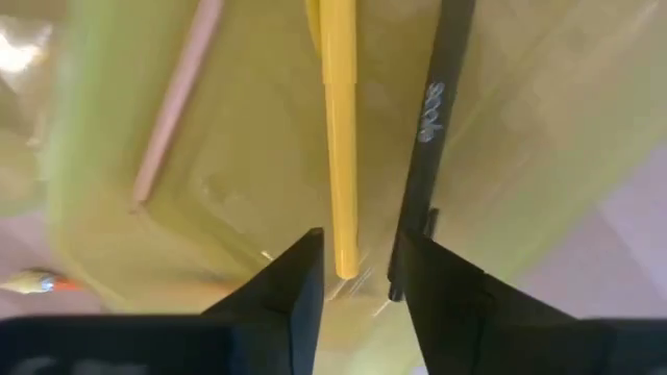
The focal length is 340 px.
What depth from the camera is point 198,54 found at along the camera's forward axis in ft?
0.413

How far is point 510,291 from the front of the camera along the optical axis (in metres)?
0.064

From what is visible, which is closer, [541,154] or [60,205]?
[541,154]

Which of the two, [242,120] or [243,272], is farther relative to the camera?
[243,272]

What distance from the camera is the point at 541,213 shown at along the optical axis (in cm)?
12.7

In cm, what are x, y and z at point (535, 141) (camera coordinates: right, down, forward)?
(7.1, -1.6, 11.7)

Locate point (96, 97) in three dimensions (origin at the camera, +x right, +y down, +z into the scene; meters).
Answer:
(-0.103, -0.039, 0.144)

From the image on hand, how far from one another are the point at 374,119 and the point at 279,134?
0.128 ft

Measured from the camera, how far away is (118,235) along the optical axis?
0.170 metres

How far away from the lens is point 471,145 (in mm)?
124

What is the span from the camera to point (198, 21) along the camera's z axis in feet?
0.398

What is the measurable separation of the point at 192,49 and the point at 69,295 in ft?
0.545

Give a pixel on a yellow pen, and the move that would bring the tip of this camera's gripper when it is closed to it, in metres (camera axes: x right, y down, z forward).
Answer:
(336, 135), offset (-0.010, -0.036, 0.003)

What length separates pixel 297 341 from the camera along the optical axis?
6.4 cm

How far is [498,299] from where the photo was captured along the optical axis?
61mm

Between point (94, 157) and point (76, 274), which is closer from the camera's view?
point (94, 157)

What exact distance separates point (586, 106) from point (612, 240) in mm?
56

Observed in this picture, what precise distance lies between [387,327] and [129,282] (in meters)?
0.139
